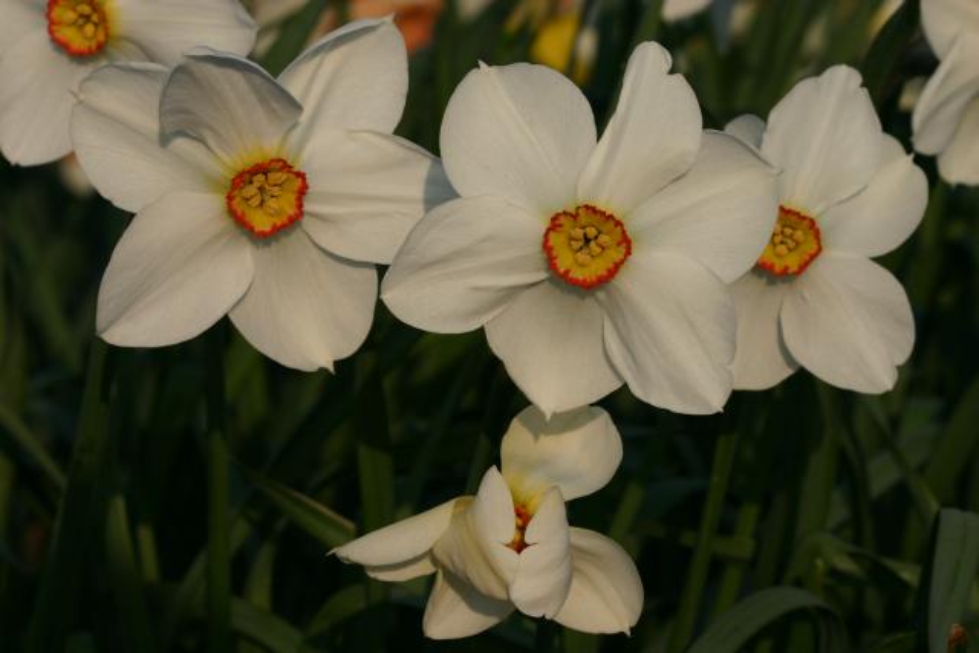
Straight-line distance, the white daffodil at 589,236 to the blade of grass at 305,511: 0.092m.
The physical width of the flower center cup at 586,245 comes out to 0.015m.
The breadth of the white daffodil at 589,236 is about 0.062m.
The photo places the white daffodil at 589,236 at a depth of 0.379m.
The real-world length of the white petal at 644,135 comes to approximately 0.028m.
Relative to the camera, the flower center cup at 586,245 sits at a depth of 0.379m.
